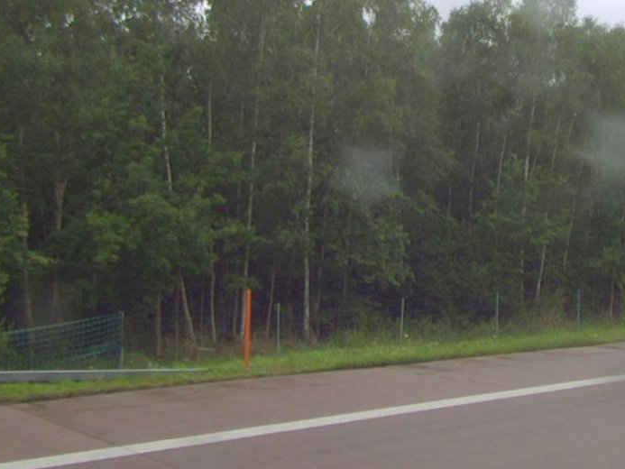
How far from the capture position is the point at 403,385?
1037cm

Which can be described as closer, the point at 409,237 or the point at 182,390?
the point at 182,390

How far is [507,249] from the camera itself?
39064 millimetres

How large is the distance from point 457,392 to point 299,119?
23315mm

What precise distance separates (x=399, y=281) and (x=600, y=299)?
46.7 ft

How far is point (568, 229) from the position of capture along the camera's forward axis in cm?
3820

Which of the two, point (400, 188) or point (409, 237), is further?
point (400, 188)

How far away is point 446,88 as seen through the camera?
1697 inches

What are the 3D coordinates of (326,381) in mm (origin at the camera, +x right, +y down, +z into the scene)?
(170, 1714, 10794)

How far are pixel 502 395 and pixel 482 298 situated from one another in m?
25.3

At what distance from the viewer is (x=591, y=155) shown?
3896 centimetres

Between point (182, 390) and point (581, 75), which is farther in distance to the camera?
point (581, 75)

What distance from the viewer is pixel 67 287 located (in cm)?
2646

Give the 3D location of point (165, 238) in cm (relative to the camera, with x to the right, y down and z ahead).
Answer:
(-429, 11, 2648)

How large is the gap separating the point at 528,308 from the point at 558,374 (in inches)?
1051

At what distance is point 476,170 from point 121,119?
2559cm

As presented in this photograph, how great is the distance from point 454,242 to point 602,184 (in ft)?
31.2

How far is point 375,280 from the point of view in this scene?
34750mm

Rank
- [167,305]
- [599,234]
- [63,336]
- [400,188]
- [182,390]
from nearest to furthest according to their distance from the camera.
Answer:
[182,390] < [63,336] < [167,305] < [400,188] < [599,234]

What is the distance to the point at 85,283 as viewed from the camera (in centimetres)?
2615

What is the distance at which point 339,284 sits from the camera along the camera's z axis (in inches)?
1314

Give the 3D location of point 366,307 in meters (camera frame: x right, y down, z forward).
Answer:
(2.02, 2.60, 33.16)

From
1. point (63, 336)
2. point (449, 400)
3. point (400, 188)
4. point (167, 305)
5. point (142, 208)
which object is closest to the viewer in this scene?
point (449, 400)
